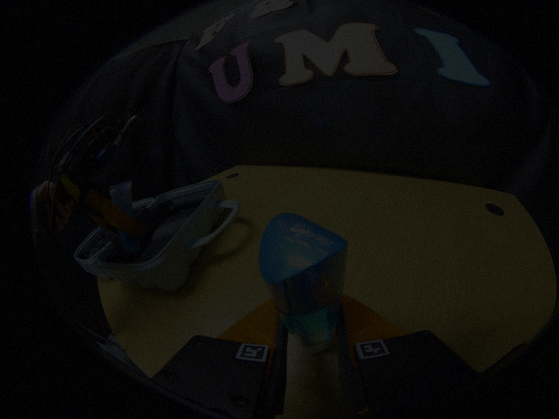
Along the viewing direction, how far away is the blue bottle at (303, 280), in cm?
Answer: 6.5
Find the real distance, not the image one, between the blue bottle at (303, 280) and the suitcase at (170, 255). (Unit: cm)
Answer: 22.1
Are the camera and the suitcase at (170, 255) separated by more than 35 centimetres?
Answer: no
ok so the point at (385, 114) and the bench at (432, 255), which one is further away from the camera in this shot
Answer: point at (385, 114)
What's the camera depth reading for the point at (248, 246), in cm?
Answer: 30.4
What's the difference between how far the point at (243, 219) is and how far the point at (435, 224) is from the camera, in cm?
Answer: 15.6
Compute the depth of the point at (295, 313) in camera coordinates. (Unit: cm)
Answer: 7.6
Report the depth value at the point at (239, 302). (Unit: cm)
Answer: 20.4
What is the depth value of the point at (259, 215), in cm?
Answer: 39.0
